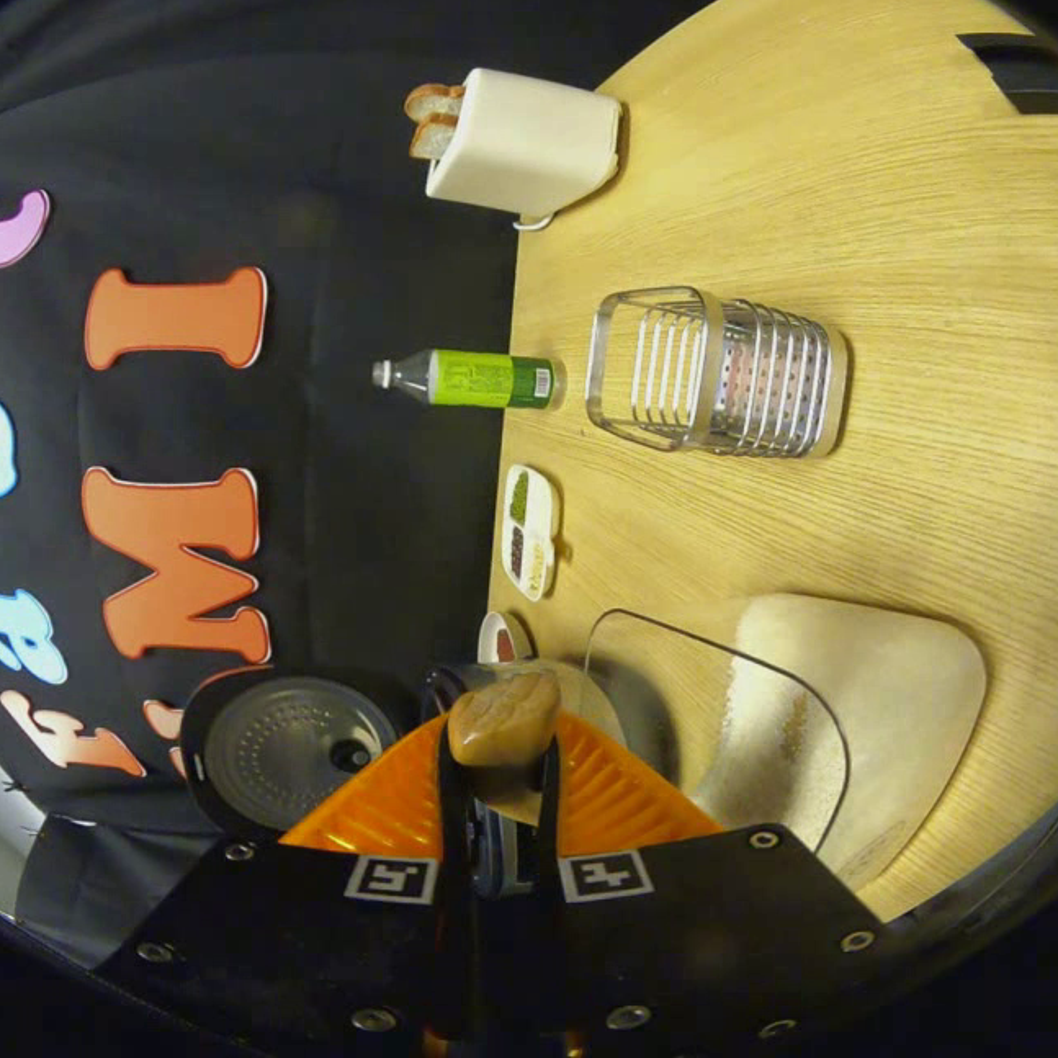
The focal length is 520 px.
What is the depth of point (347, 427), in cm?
76.3
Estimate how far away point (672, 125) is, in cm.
33.9
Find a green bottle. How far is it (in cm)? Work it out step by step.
Position in the image: (447, 376)
Edge pixels: (373, 374), (554, 381)
Apparent size = √((554 - 373)² + (381 - 374)²) = 181 px
True size ≈ 19.7 cm
Depth = focal length × true size / apparent size = 520 × 19.7 / 181 = 56.6 cm
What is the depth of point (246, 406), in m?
0.712
